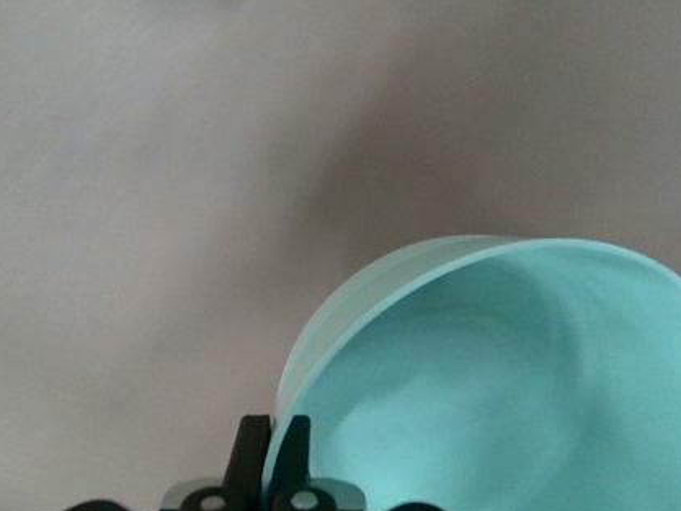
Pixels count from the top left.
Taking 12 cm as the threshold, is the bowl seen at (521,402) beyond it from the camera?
yes
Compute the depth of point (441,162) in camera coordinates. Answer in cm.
It's 24.6 cm away.
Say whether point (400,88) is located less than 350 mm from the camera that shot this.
yes
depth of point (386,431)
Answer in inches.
The camera is 7.6 in from point (386,431).
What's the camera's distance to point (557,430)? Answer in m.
I'd estimate 0.194 m.
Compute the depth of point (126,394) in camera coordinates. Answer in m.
Point (126,394) sits about 0.281 m away.
